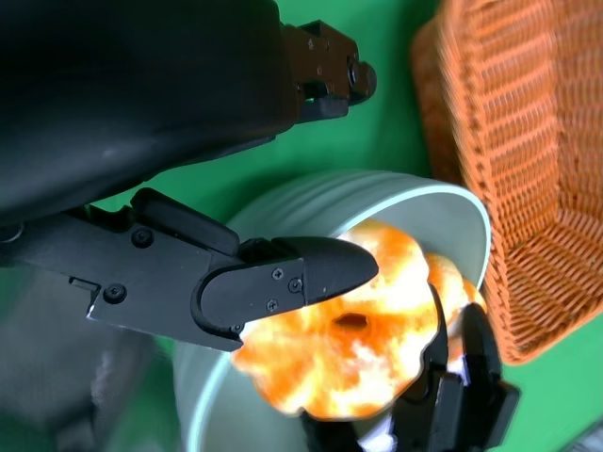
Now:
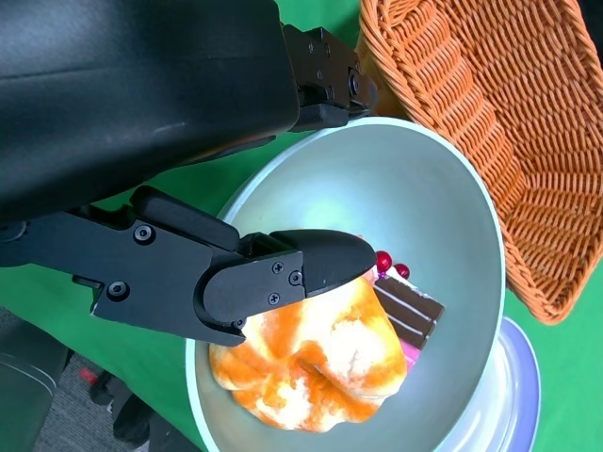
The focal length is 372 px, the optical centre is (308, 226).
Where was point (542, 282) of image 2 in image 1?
[521, 322]
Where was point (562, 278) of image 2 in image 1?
[542, 326]
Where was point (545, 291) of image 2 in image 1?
[519, 331]
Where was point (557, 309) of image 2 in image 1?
[521, 353]
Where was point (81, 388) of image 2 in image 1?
hidden
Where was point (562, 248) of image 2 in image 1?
[557, 296]
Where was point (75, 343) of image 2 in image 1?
hidden
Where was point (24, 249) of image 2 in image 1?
on the gripper
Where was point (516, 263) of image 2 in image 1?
[501, 304]
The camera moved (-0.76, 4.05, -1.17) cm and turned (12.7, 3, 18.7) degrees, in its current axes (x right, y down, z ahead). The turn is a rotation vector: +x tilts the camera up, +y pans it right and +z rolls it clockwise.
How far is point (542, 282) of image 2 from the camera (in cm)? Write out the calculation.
Match in image 1: (521, 322)
Lens distortion: small
Corrected for the turn = (521, 322) rotated by (-12.7, -3, -18.7) degrees = (542, 335)
Parallax in y = 335 - 282 = 53 px
Pixels from centre = 335 - 226 = 109 px
Depth = (focal length * move down - pixels from centre * move ahead) / parallax = (372 * 4.05 - 109 * (-1.17)) / 53 = (1506.6 - (-127.53)) / 53 = 1634.13 / 53 = 30.8 cm
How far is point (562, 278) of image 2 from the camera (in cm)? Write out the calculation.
Match in image 1: (542, 326)
Lens distortion: small
Corrected for the turn = (542, 326) rotated by (-12.7, -3, -18.7) degrees = (563, 332)
Parallax in y = 332 - 278 = 54 px
Pixels from centre = 332 - 226 = 106 px
Depth = (focal length * move down - pixels from centre * move ahead) / parallax = (372 * 4.05 - 106 * (-1.17)) / 54 = (1506.6 - (-124.02)) / 54 = 1630.62 / 54 = 30.2 cm
